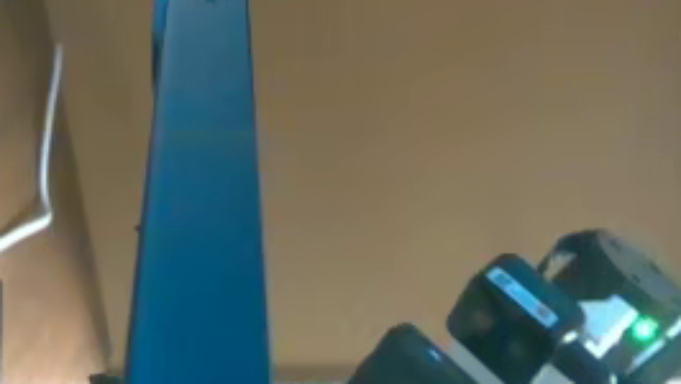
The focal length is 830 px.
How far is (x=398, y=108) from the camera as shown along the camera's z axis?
3.245ft

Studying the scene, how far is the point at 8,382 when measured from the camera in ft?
2.481

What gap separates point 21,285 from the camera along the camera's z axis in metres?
0.813

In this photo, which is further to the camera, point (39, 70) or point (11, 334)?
point (39, 70)

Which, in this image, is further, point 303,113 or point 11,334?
point 303,113

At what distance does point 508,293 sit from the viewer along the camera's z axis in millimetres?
351

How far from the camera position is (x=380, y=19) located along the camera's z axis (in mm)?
958

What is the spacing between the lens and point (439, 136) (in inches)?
39.39

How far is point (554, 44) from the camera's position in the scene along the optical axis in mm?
971

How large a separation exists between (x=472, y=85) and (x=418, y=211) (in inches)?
6.40

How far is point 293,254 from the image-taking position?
1.045 metres

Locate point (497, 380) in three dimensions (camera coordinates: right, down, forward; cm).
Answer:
(6.9, 8.4, 39.5)

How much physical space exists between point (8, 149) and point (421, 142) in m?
0.471

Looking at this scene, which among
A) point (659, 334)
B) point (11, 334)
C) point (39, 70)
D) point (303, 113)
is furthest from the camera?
point (303, 113)

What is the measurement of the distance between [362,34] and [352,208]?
0.693 feet

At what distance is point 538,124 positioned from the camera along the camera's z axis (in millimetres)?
998

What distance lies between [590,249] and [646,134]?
2.046ft

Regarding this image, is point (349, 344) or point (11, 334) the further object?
point (349, 344)

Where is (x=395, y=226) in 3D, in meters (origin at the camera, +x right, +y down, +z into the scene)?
(0.062, 0.041, 1.034)

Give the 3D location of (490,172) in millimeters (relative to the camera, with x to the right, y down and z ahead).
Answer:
(171, -24, 1014)

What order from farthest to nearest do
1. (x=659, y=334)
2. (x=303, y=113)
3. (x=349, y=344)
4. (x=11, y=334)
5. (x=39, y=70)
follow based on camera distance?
(x=349, y=344), (x=303, y=113), (x=39, y=70), (x=11, y=334), (x=659, y=334)

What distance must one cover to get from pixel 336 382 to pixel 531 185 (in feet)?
1.147

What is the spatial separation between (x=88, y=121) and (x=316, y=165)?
0.288 meters
